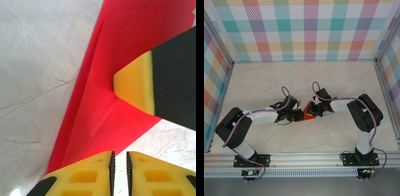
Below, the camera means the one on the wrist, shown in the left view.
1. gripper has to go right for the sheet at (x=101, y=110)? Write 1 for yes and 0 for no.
0
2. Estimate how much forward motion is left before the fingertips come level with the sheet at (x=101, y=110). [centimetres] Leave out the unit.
3.3
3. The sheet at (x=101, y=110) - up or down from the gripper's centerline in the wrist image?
up
